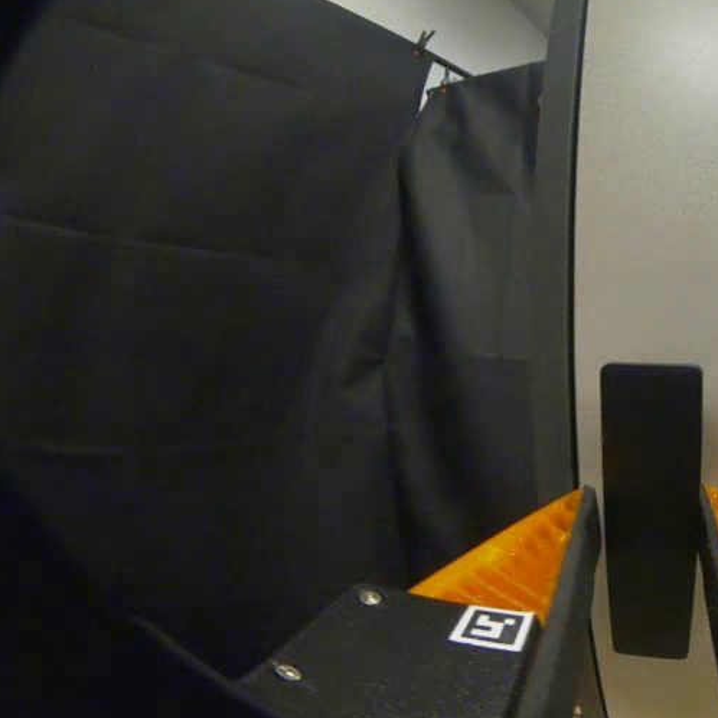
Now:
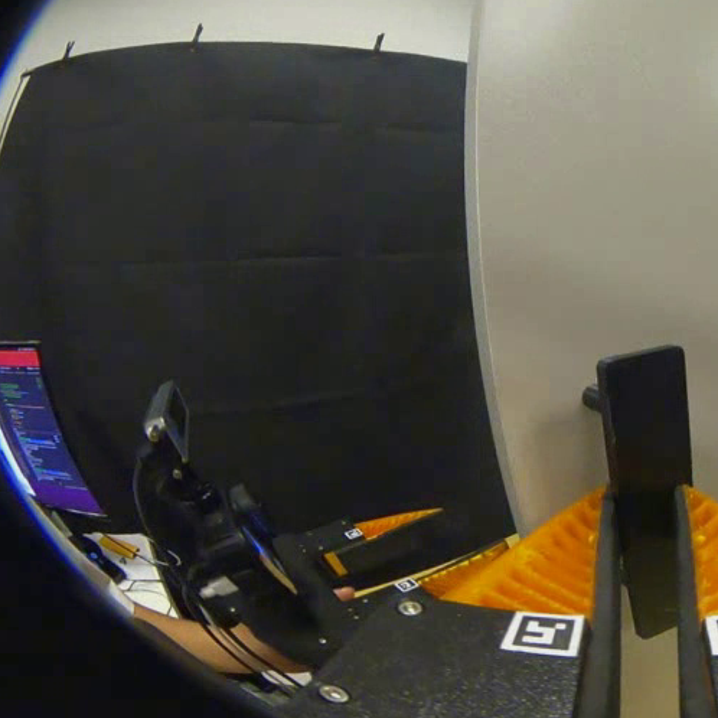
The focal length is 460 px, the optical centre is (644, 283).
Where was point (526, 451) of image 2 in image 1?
moved
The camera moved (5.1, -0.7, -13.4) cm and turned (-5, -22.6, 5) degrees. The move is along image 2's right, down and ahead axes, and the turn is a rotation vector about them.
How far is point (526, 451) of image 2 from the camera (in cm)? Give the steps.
Same point in image 1: it moved, so can't triangulate
Depth by eye ≈ 13.8 cm
